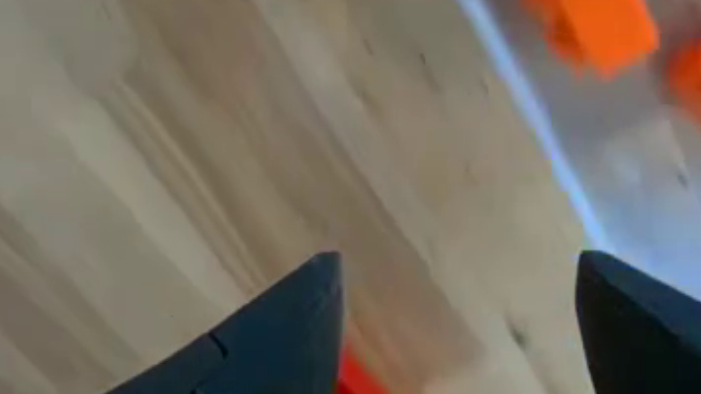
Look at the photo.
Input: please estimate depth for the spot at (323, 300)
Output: ~8.7cm
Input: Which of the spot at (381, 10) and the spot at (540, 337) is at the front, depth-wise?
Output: The spot at (381, 10)
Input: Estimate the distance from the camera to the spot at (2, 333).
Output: ~24.9cm
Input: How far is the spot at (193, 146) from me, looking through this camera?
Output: ~21.8cm
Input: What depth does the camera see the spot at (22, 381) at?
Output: ~25.9cm
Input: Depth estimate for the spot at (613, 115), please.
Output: ~21.6cm
